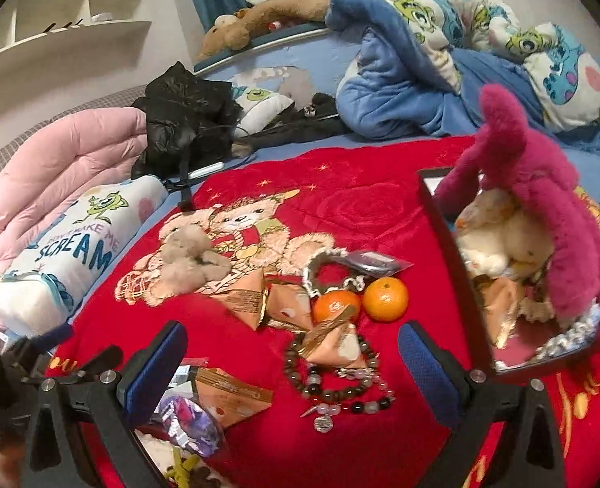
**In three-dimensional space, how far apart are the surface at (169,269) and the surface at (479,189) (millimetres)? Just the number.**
347

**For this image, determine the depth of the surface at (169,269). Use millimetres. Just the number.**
277

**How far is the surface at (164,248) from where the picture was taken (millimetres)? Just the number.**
291

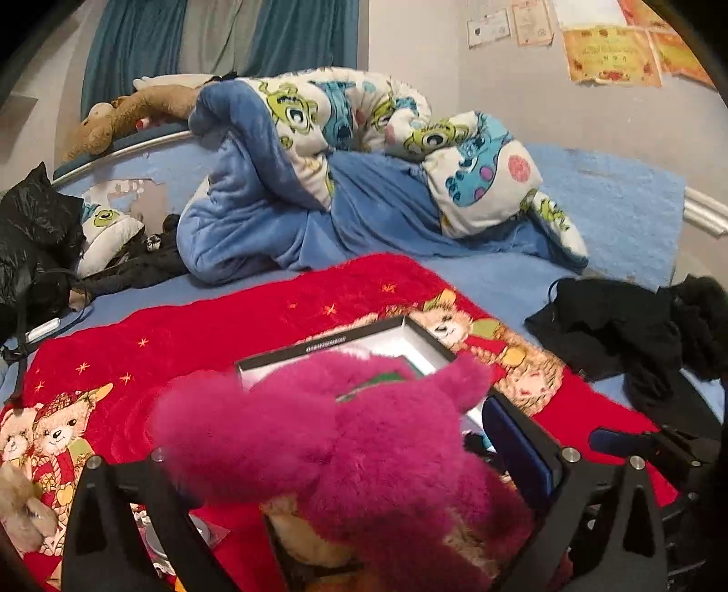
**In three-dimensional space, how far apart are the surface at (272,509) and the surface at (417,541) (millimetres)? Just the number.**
102

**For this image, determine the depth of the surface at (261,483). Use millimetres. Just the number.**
71

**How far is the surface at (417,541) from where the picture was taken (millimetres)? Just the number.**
70

